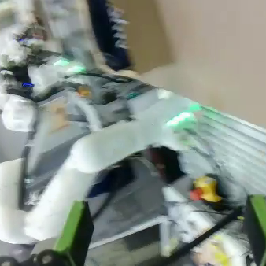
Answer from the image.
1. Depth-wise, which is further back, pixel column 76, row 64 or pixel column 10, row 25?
Pixel column 10, row 25.
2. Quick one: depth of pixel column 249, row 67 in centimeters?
Around 37 cm.
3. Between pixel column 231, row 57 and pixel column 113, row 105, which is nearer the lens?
Pixel column 231, row 57.
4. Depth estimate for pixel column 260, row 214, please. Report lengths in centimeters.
Around 11 cm.
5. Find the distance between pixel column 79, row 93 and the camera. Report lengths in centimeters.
Around 263 cm.
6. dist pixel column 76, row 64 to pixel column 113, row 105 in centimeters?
Around 54 cm.
